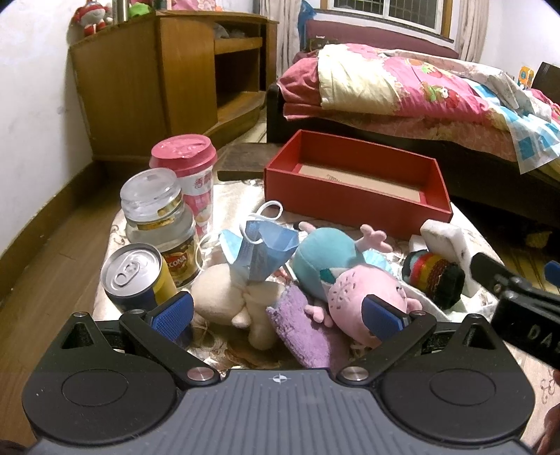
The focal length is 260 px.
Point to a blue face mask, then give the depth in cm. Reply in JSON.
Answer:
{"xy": [266, 248], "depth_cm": 19.8}

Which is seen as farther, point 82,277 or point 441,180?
point 82,277

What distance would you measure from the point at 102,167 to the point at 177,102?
1.610ft

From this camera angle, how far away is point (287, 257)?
0.686ft

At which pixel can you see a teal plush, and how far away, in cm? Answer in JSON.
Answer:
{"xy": [322, 255], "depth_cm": 25.2}

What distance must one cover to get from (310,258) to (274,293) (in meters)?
0.051

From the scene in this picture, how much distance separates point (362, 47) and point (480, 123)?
970 millimetres

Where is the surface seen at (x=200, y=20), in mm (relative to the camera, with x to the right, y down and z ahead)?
(-277, -760, 651)

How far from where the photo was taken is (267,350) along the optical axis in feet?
0.796

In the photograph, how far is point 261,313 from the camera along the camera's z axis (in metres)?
0.218

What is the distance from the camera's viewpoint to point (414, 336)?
0.250ft

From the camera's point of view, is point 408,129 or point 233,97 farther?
point 233,97

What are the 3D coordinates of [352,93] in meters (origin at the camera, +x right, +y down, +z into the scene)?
(0.164, -0.319, 0.506)

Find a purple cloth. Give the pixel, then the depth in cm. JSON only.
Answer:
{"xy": [305, 333], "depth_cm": 21.2}

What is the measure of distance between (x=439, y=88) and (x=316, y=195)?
0.458 m

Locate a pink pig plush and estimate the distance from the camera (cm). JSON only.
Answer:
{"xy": [368, 287], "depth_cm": 20.6}

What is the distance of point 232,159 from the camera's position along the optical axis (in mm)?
555

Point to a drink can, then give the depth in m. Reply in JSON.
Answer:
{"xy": [137, 277], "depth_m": 0.167}

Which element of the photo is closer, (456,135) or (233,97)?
(456,135)

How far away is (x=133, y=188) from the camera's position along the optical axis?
0.217m

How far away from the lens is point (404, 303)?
0.654 feet

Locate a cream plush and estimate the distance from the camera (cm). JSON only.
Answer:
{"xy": [224, 294], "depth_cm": 22.6}

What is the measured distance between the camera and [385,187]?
0.467 metres
